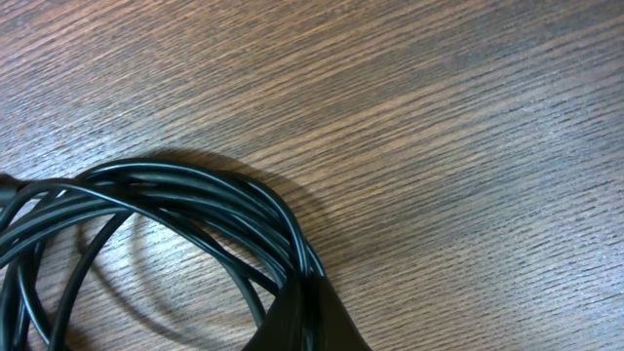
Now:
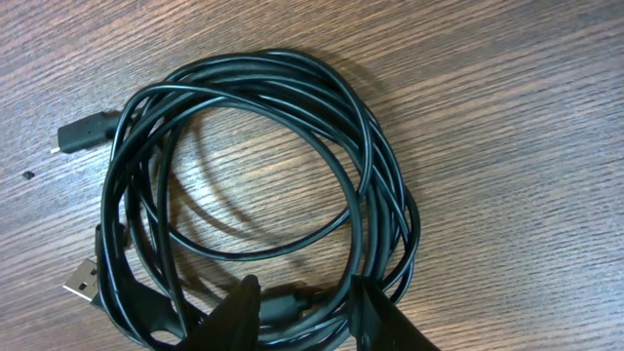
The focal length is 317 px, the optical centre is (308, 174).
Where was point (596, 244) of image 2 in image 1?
[586, 281]
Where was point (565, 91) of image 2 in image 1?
[538, 109]
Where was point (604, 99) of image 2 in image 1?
[580, 118]
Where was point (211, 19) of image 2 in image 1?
[116, 39]
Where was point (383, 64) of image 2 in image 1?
[331, 86]
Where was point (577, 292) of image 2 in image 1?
[572, 337]
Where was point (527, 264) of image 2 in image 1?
[515, 310]
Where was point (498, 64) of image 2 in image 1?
[463, 82]
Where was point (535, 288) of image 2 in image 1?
[526, 336]
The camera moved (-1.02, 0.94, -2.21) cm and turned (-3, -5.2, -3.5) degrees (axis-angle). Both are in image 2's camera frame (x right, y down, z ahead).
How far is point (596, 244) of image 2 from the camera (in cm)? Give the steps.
In image 1: (586, 281)
Lens distortion: small
Without the rotation = (586, 281) rotated by (3, 5.2, 3.5) degrees = (628, 290)
Parallax in y = 290 − 244 = 46 px
Pixels from centre = 290 − 174 = 116 px
Depth = (focal length × move down − pixels from centre × move ahead) / parallax = (317 × 0.94 − 116 × (-2.21)) / 46 = (297.98 − (-256.36)) / 46 = 554.34 / 46 = 12.1 cm
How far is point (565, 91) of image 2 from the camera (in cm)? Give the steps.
In image 1: (538, 109)
Lens distortion: small
Without the rotation = (538, 109) rotated by (3, 5.2, 3.5) degrees = (593, 102)
Parallax in x = 593 − 565 = 28 px
Pixels from centre = 593 − 308 = 285 px
Depth = (focal length × move right − pixels from centre × move ahead) / parallax = (317 × (-1.02) − 285 × (-2.21)) / 28 = (-323.34 − (-629.85)) / 28 = 306.51 / 28 = 10.9 cm
